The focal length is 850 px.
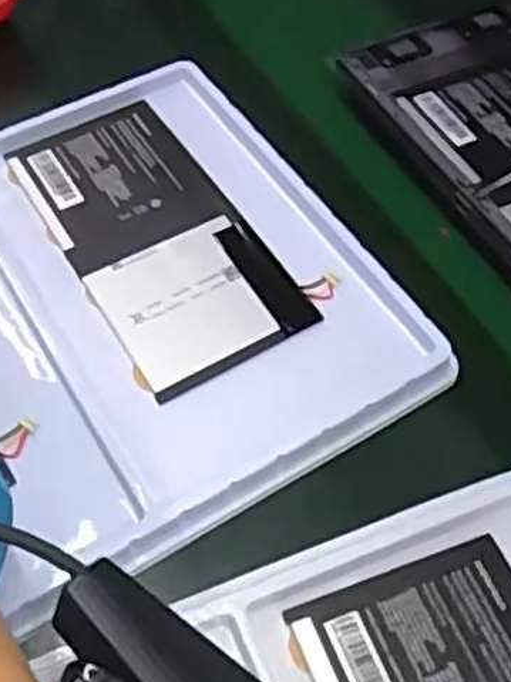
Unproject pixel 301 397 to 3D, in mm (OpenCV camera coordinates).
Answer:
(19, 24, 389)

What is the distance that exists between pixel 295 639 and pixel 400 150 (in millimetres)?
284

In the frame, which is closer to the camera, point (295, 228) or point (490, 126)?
point (295, 228)

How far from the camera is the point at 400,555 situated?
0.362 metres

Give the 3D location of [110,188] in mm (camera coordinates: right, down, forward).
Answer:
(-78, -82, 446)

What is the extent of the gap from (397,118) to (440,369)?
17.1 centimetres

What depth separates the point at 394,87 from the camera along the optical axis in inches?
20.66

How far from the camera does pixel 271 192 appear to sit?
448mm

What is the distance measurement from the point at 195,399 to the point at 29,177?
0.530 ft

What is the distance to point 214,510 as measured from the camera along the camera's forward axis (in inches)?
14.30

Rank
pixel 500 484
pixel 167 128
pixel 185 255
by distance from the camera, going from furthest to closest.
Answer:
pixel 167 128 → pixel 185 255 → pixel 500 484

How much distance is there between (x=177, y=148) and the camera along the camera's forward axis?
46.1cm

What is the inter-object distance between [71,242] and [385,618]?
0.736 ft

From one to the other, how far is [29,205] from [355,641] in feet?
0.860

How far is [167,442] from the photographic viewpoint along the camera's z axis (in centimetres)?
37.3

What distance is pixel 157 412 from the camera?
1.267 feet

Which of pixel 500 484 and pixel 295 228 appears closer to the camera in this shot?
pixel 500 484

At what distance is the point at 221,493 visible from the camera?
36.1cm

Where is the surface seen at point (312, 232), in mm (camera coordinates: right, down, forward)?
(28, -56, 437)

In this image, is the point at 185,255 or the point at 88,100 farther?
the point at 88,100

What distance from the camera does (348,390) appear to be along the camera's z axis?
393 mm

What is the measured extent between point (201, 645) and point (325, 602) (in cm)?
11.7

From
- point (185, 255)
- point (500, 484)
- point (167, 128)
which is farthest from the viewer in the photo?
point (167, 128)
